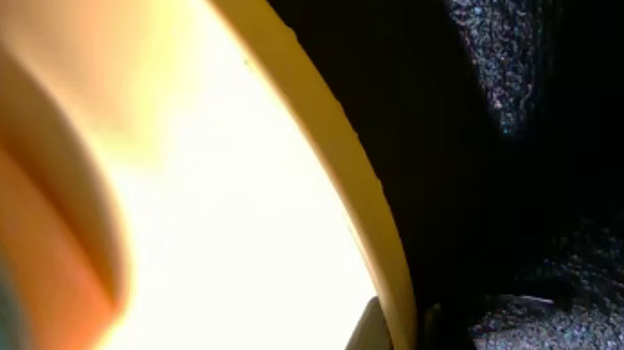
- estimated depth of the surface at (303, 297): 10.5 cm
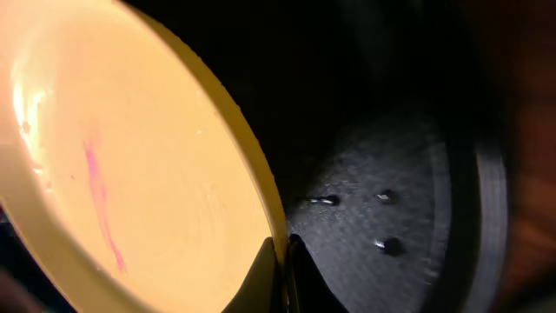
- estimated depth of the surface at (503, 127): 10.4 cm
